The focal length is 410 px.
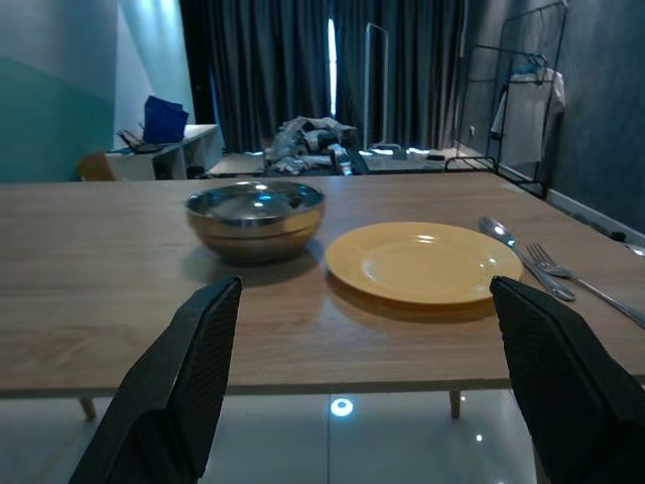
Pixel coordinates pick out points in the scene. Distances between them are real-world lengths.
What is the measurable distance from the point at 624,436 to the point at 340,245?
38.2 cm

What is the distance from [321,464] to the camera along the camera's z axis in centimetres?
109.2

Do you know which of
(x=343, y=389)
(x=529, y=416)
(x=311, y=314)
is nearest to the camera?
(x=529, y=416)

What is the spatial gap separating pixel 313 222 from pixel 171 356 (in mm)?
363

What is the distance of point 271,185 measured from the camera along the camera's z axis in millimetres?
490

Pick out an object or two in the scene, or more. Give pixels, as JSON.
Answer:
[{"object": "plate", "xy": [422, 261]}, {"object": "bowl", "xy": [256, 214]}]

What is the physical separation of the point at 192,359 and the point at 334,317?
0.274m

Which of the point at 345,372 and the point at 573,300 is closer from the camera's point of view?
the point at 345,372

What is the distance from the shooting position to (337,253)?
0.430m

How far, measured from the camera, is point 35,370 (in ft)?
0.913

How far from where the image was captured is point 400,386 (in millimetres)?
264

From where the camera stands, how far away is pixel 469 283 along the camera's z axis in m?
0.366

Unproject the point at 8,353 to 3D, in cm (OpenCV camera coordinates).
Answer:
(-23.1, 8.6, 29.8)

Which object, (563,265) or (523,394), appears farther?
(563,265)

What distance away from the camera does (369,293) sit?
35.3 cm

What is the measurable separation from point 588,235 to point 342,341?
351 mm

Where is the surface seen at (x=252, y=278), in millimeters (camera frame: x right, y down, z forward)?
(-70, 42, 405)

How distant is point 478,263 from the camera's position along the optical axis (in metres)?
0.401
